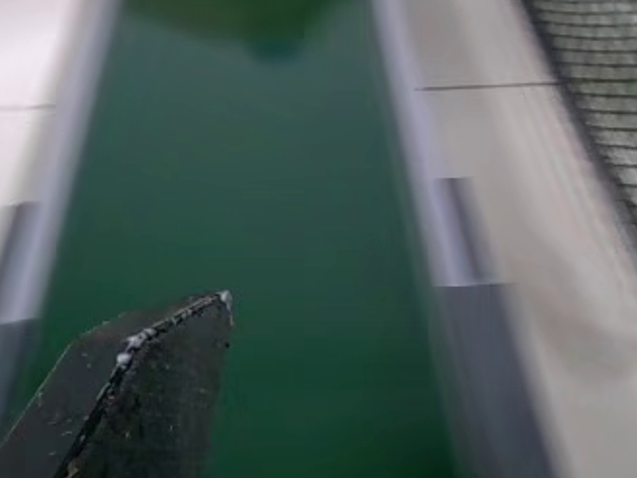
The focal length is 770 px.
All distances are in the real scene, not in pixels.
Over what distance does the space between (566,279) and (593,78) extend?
0.130 m

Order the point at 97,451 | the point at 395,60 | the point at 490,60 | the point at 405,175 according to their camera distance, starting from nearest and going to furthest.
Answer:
the point at 97,451 → the point at 405,175 → the point at 395,60 → the point at 490,60

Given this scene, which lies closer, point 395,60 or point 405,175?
point 405,175

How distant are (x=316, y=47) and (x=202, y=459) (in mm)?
170

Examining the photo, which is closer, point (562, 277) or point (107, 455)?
point (107, 455)

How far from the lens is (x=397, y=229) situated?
177 mm

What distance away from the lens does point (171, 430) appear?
82mm

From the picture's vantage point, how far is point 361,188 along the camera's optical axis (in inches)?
7.42

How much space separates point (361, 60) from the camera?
231 millimetres

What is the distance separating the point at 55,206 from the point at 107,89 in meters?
0.047

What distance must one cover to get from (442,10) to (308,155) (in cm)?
21.5

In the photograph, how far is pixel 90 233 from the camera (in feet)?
0.610

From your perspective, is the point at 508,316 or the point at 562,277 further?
the point at 562,277

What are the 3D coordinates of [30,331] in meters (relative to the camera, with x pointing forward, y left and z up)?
(0.165, 0.058, -0.019)

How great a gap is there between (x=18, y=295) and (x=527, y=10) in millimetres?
297

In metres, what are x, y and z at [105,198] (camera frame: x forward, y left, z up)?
(0.193, 0.051, 0.010)

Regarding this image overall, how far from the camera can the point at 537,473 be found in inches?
5.07

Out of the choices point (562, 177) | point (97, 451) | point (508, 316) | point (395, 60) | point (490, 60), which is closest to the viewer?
point (97, 451)

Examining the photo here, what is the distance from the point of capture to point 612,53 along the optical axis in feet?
1.159

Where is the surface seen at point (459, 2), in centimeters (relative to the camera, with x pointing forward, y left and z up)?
(38.7, -7.2, 12.1)

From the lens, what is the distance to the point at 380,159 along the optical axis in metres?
0.196

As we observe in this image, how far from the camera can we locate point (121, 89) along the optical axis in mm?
227

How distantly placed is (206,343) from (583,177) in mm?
225
